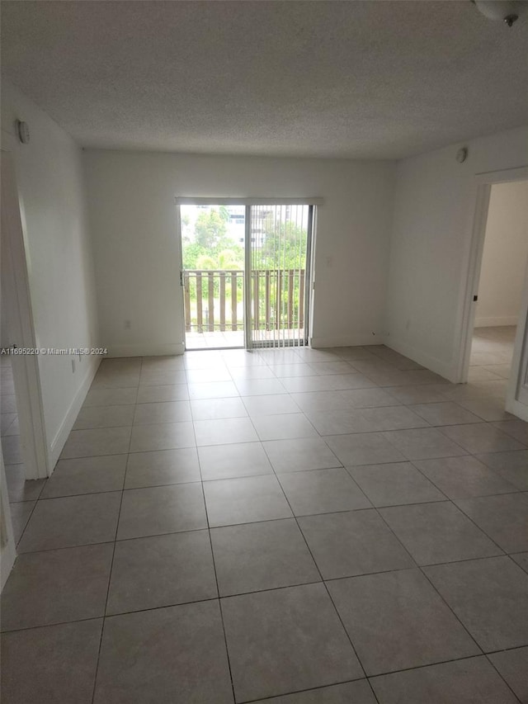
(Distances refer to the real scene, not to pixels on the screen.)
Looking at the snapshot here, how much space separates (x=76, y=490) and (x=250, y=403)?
5.68 feet

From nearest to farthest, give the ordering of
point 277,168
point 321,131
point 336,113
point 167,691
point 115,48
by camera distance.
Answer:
point 167,691 → point 115,48 → point 336,113 → point 321,131 → point 277,168

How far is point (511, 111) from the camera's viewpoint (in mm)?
3129

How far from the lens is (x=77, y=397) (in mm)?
3842

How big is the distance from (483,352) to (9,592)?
556cm

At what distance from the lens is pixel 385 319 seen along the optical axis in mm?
6059

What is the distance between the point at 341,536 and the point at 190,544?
0.78m

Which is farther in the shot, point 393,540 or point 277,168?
point 277,168

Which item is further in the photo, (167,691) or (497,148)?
(497,148)

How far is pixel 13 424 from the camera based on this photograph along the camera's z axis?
11.8 ft

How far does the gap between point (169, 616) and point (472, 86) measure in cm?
317

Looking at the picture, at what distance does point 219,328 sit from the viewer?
22.0 ft

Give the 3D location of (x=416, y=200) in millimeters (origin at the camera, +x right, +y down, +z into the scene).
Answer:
(1760, -1745, 5172)

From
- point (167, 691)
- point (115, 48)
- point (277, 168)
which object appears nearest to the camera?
point (167, 691)

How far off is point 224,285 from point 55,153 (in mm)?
3232

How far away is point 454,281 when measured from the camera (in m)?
4.53

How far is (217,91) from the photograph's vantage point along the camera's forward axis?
2.69 meters

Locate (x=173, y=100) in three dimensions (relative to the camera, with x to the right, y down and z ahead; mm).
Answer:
(-582, -1622, 2885)

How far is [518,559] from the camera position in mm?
2168

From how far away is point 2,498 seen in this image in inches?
80.0

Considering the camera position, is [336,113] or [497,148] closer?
[336,113]

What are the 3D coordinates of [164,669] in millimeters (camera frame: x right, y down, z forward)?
(-360, 1149, 1619)

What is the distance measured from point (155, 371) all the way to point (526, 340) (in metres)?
3.61
